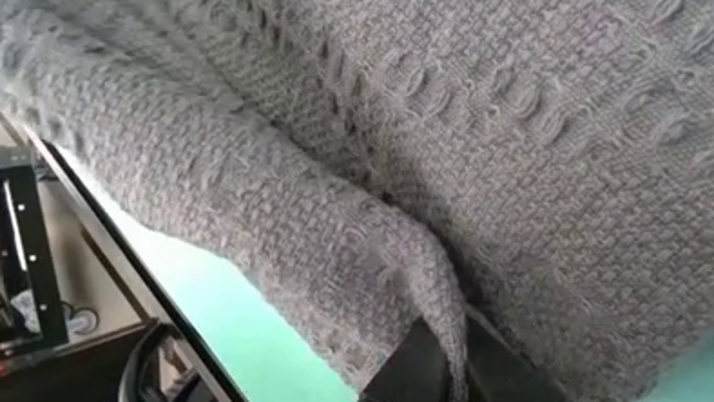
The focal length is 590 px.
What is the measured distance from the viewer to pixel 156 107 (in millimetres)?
118

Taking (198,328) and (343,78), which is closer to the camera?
(343,78)

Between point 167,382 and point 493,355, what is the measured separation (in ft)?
0.377

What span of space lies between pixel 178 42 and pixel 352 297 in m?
0.071

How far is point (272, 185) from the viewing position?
112 millimetres

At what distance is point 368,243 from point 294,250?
15 millimetres

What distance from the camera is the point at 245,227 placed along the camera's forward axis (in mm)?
113

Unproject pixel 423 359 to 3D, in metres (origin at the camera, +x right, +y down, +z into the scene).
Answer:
(0.010, 0.024, 0.084)

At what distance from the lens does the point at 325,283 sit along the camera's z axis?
11.0cm

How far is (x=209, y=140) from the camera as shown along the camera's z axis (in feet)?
0.379

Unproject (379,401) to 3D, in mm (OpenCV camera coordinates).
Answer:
(3, 25, 71)

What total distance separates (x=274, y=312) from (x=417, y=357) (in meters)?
0.067

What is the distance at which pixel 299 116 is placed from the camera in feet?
0.421

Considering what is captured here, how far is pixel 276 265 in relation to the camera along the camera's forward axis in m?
0.113

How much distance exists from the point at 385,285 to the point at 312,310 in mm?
16

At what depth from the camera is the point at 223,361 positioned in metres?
0.164

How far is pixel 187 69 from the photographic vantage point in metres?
0.130

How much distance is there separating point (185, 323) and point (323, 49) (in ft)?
0.326

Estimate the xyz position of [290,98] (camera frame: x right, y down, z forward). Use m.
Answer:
(-0.014, -0.022, 0.129)
